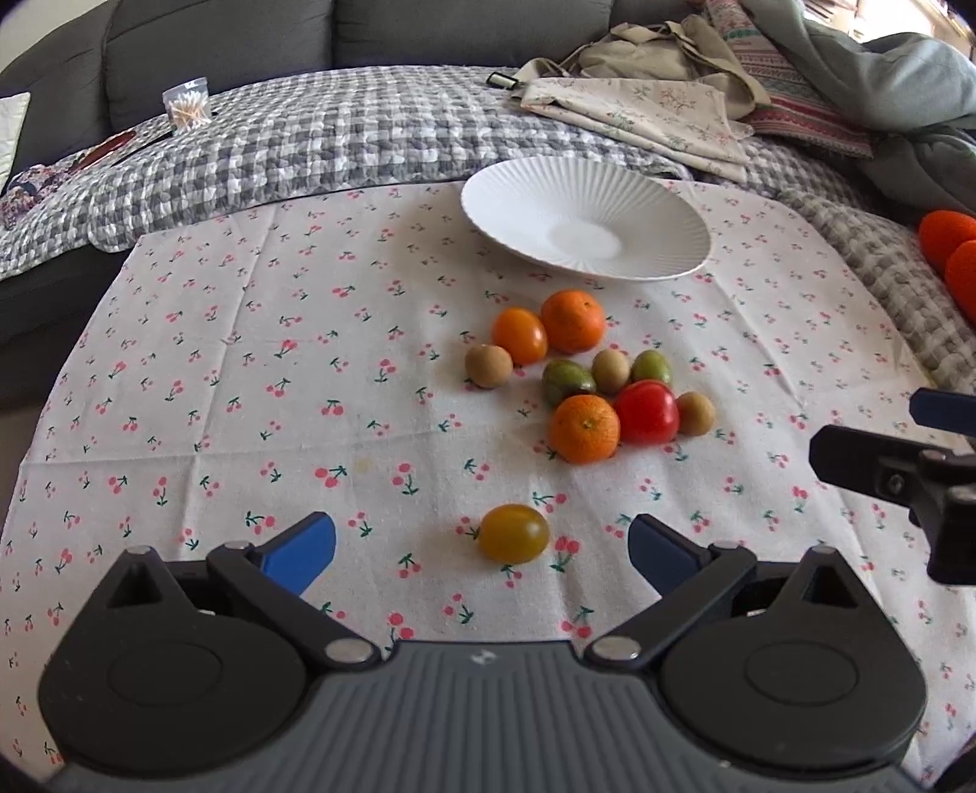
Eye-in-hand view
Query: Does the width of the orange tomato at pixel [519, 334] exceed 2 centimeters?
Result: Yes.
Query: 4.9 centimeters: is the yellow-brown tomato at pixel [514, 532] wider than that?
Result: No.
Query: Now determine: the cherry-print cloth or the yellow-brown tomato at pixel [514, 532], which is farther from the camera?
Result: The cherry-print cloth.
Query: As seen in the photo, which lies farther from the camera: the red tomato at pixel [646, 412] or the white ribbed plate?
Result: The white ribbed plate.
